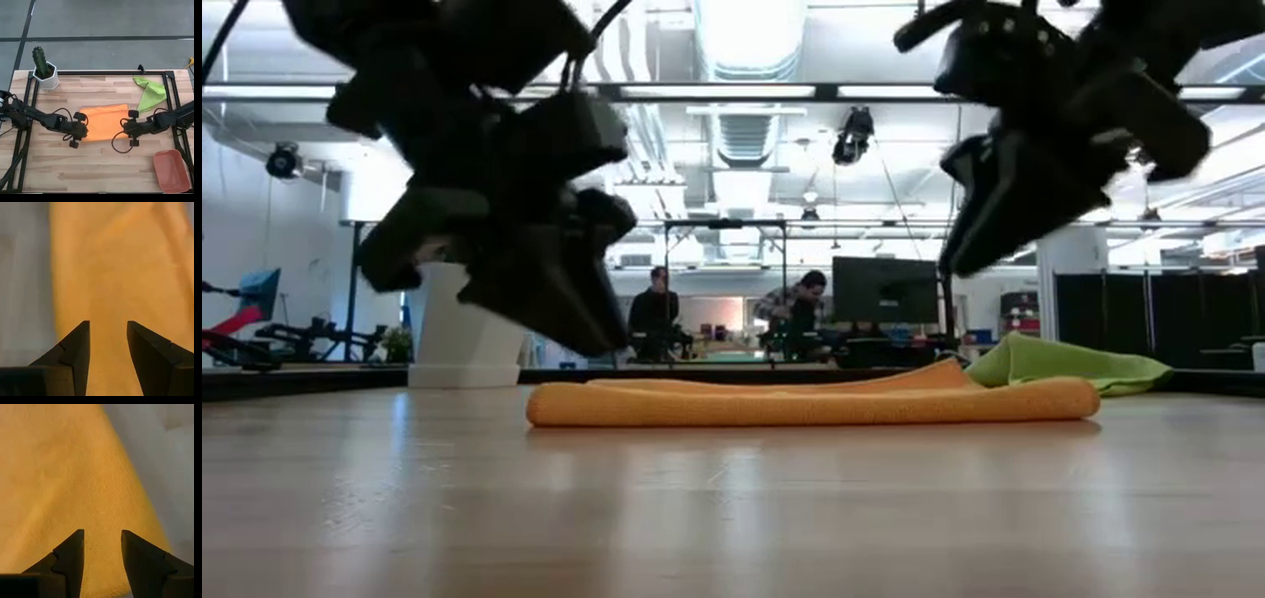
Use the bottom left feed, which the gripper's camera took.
Q: If the hand keeps moving straight where it points, how far until the fingertips are level with the cloth seen at (101, 533) (inches)? Number only.
A: 1.2
